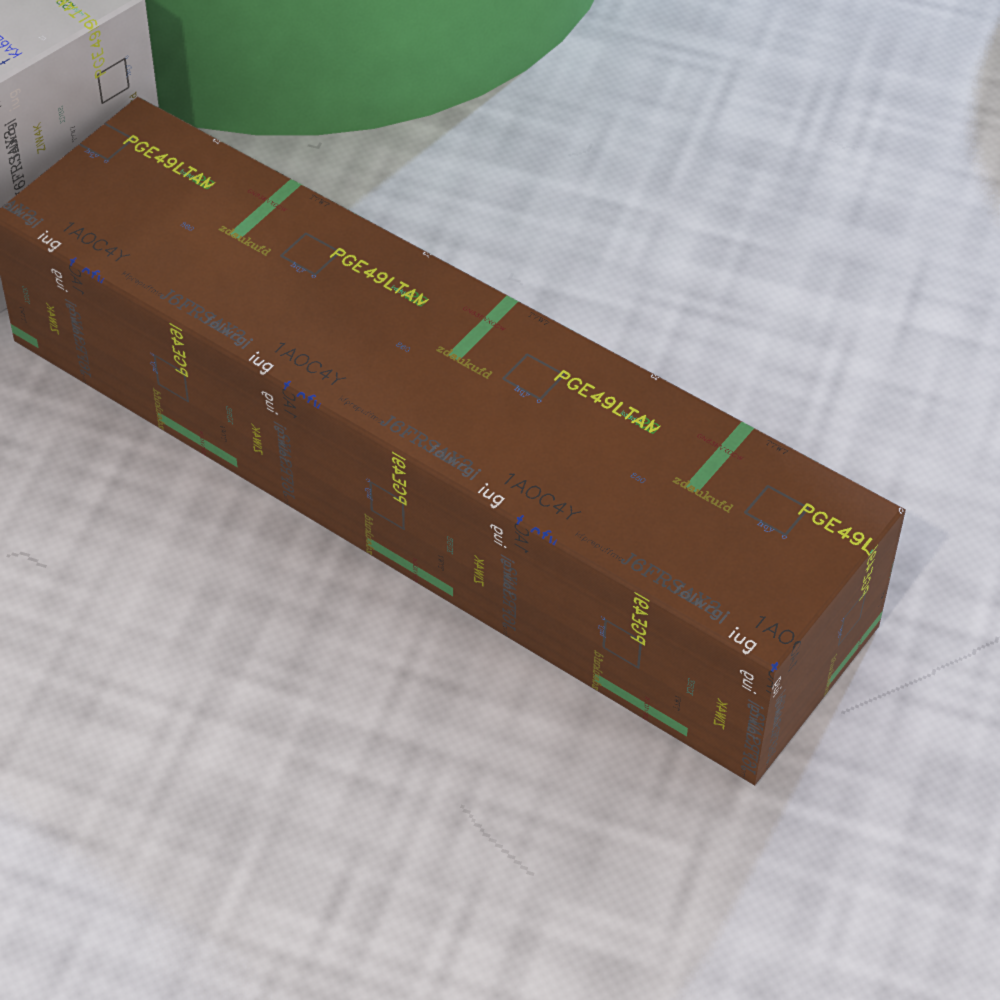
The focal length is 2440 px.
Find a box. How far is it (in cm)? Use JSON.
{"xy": [453, 433], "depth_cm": 47.8}
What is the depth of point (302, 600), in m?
0.501
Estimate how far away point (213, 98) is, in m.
0.581
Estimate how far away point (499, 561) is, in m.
0.478
